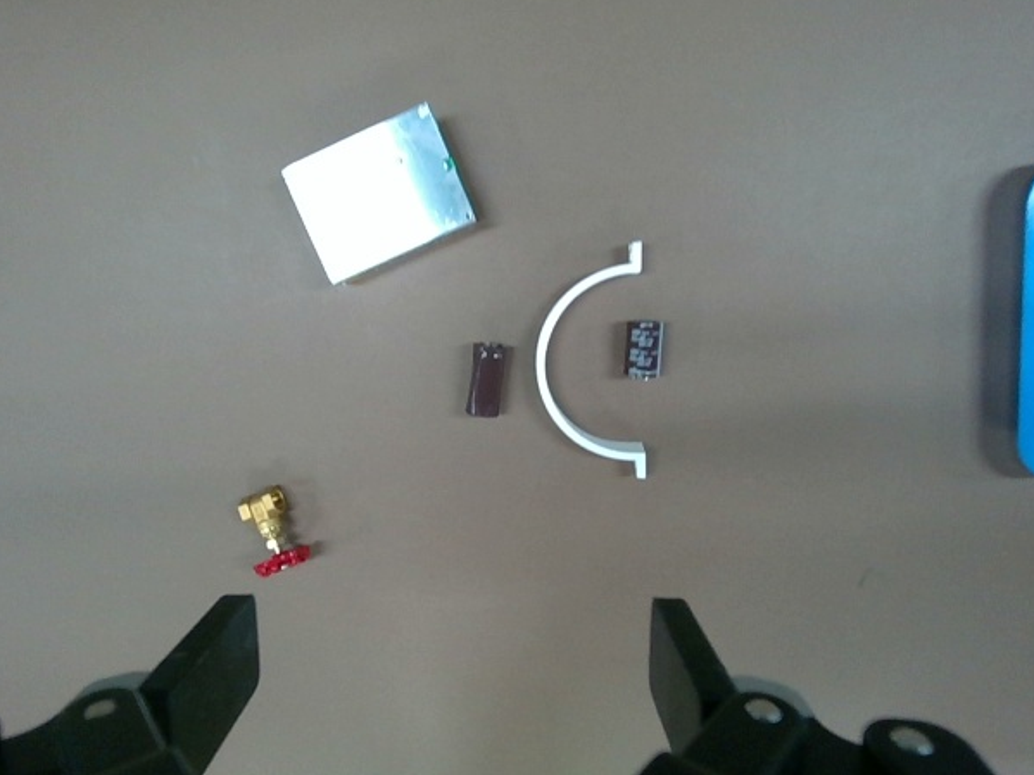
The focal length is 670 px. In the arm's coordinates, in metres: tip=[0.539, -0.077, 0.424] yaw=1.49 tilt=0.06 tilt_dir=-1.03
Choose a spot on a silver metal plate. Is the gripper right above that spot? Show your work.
Silver metal plate: pixel (377, 194)
Spot straight below the gripper: (508, 392)
Gap right in the picture ~ -0.102 m
Gap up in the picture ~ 0.167 m
Picture right, in the arm's axes = (cos(yaw), sin(yaw)) = (cos(1.49), sin(1.49)) = (0.081, 0.997)
Picture up, in the arm's axes = (-sin(yaw), cos(yaw)) = (-0.997, 0.081)
Move = gap right * picture right + gap up * picture up = -0.102 * (0.081, 0.997) + 0.167 * (-0.997, 0.081) = (-0.175, -0.088) m
Goal = tip + move = (0.539, -0.077) + (-0.175, -0.088) = (0.364, -0.165) m
Length of the move = sqrt((-0.175)**2 + (-0.088)**2) = 0.196 m
Lined up (within 0.02 m)? 0.196 >= 0.02, so no
